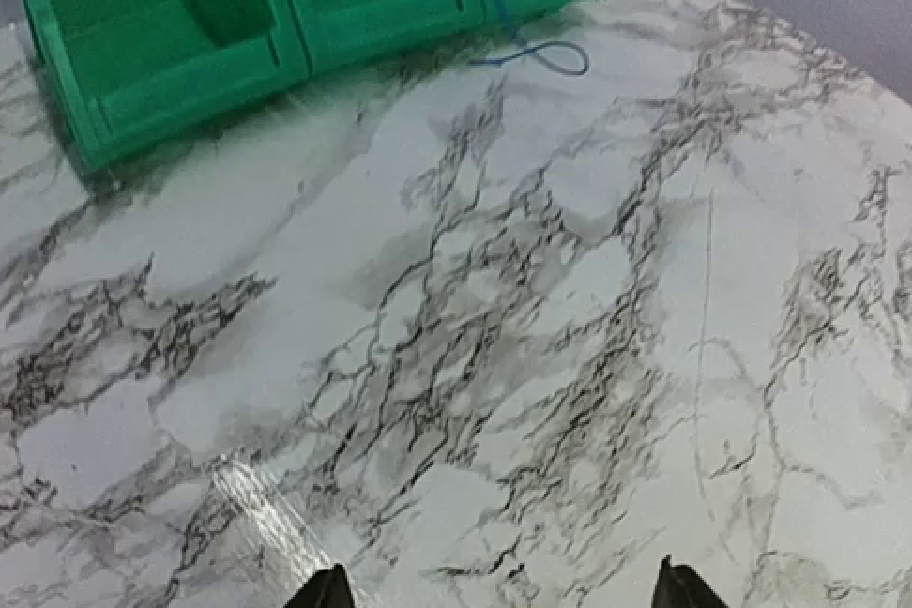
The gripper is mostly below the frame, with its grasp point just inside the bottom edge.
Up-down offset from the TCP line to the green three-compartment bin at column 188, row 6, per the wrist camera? 3.8 inches up
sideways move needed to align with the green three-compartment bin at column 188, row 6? 8.3 inches left
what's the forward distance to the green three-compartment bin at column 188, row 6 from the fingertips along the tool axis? 13.5 inches
